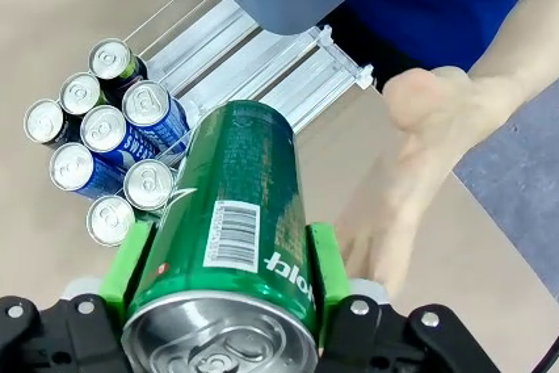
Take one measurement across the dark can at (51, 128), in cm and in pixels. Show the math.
True span ≈ 5.2 cm
Edge pixels: (51, 100), (51, 145)
Span in pixels = 145 - 100 = 45 px
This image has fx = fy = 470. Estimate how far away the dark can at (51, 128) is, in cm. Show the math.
Distance from the camera = focal length × true span / span in pixels = 470 × 5.2 / 45 = 54.3 cm
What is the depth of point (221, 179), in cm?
13.4
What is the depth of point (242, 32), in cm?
65.4
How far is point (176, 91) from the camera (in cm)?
64.1
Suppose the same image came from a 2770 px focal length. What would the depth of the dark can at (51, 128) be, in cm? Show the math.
Distance from the camera = focal length × true span / span in pixels = 2770 × 5.2 / 45 = 320.1 cm
